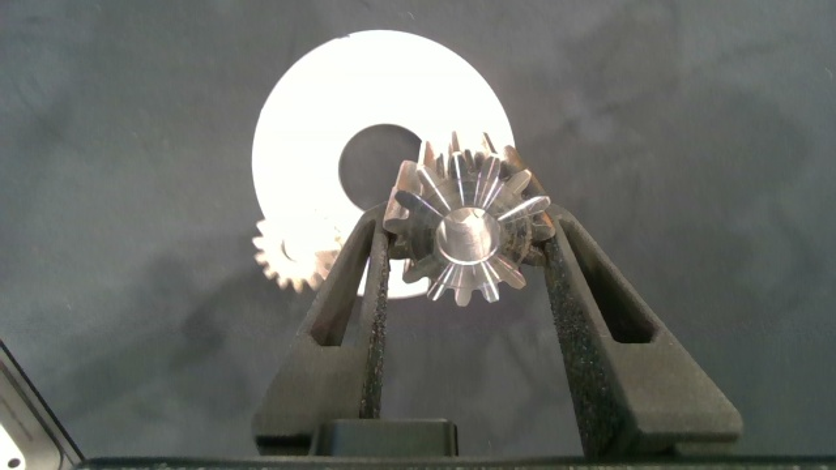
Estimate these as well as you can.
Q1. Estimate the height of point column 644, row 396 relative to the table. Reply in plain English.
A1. Its height is 17.0 centimeters.

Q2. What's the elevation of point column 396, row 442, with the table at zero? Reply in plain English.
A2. Its height is 17.8 centimeters.

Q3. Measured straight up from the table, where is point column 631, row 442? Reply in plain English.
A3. It's 17.4 centimeters up.

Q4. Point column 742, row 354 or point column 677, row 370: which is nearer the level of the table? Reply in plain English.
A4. It's point column 742, row 354.

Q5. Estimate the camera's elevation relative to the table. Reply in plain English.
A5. The camera is at 23.2 centimeters.

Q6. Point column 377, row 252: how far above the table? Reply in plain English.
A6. Its height is 13.4 centimeters.

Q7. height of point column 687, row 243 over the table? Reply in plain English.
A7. It's 0.0 centimeters up.

